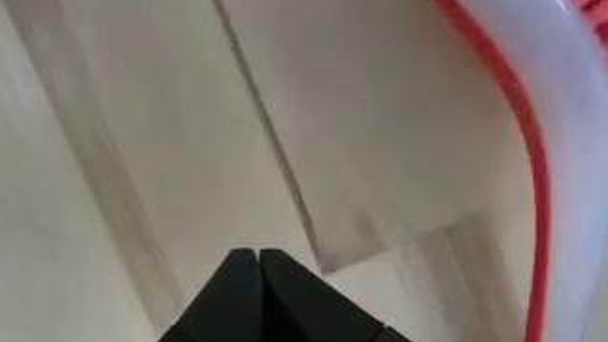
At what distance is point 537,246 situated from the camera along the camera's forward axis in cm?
15.1

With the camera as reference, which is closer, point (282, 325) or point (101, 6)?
point (282, 325)

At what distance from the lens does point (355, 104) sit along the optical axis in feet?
0.49

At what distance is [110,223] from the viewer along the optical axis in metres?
0.14

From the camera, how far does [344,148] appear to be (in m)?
0.15

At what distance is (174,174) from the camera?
14.4 cm

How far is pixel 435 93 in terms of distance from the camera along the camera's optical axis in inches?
5.97

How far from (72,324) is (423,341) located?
0.291 feet

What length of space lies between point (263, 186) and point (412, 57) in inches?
1.81

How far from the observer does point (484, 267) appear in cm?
16.1

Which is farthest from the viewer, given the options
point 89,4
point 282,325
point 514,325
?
point 514,325

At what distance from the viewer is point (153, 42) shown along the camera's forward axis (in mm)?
138

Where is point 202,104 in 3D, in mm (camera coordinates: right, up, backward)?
(-24, 16, -143)

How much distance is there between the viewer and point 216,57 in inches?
5.57

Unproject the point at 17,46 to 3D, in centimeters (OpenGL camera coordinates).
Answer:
(-6.6, 2.9, -13.3)

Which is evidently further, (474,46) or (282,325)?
(474,46)

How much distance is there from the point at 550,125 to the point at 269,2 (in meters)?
0.07

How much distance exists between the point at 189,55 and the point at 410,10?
52mm

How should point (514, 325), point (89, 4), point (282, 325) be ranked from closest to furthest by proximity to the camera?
point (282, 325) < point (89, 4) < point (514, 325)

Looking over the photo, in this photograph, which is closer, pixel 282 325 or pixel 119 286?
pixel 282 325

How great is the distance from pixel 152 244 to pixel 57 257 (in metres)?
0.02

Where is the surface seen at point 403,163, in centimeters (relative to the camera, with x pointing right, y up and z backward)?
(2.3, 0.2, -15.3)
